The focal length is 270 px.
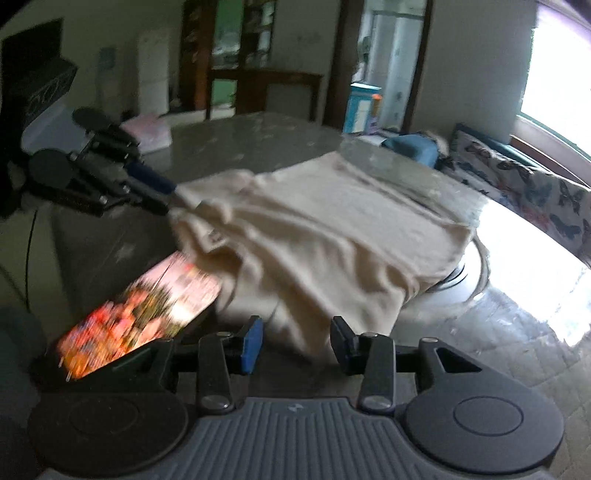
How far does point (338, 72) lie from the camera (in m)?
2.057

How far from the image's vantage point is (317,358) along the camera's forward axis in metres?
0.181

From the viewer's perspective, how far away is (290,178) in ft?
1.306

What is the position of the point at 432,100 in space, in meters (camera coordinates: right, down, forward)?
(1.032, -1.194, 1.642)

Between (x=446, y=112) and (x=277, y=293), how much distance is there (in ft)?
6.951

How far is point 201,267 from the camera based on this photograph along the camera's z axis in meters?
0.219

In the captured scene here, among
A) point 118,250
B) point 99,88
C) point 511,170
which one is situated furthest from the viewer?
point 99,88

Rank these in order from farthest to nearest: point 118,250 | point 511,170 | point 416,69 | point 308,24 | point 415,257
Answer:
point 308,24
point 416,69
point 511,170
point 415,257
point 118,250

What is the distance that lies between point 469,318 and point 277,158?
397 millimetres

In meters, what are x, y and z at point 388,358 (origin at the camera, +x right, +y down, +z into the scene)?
(0.027, 0.030, 0.075)

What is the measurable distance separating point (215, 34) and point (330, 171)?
470.7cm

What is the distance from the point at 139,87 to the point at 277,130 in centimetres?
380.9

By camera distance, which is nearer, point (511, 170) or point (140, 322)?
point (140, 322)

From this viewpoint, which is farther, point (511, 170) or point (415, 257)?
point (511, 170)

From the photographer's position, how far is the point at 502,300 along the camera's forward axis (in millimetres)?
253

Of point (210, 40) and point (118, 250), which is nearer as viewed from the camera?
point (118, 250)

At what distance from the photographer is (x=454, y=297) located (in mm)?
254

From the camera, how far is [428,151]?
1312 millimetres

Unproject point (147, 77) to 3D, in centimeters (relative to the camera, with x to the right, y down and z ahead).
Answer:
(-213.9, -259.0, 288.1)

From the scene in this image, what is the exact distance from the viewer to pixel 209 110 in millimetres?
2351

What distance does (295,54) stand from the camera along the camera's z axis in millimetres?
2191

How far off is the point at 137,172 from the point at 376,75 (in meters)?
4.516

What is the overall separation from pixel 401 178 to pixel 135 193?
17.72 inches
